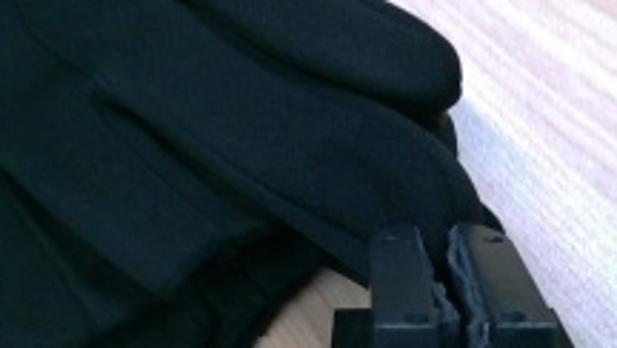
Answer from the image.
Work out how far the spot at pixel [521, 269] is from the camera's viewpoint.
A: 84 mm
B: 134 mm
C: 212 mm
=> A
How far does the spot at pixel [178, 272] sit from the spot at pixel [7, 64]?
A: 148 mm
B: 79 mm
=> B
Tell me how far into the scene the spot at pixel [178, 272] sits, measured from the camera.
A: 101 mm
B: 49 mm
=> A
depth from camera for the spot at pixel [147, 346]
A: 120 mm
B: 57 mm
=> A
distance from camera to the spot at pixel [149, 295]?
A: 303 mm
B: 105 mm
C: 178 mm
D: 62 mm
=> B
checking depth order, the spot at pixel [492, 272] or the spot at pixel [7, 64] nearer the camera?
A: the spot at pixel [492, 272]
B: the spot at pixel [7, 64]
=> A
